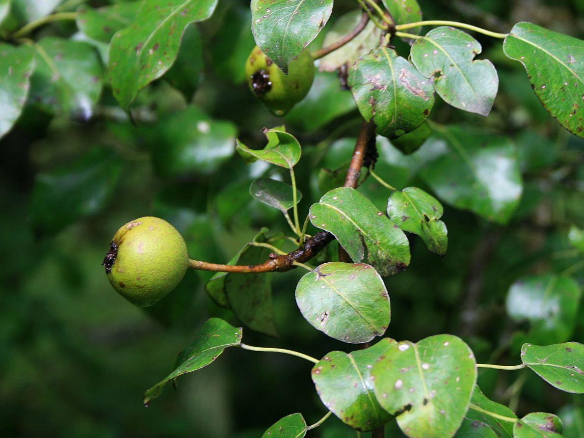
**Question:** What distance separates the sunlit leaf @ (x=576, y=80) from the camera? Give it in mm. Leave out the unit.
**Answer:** 373

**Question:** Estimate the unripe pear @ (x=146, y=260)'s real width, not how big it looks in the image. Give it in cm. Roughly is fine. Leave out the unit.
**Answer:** 3

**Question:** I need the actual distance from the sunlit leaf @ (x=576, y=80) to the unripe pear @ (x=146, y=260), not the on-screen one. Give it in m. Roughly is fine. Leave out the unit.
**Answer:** 0.18

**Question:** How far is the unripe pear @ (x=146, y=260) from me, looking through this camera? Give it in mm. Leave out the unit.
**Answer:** 345

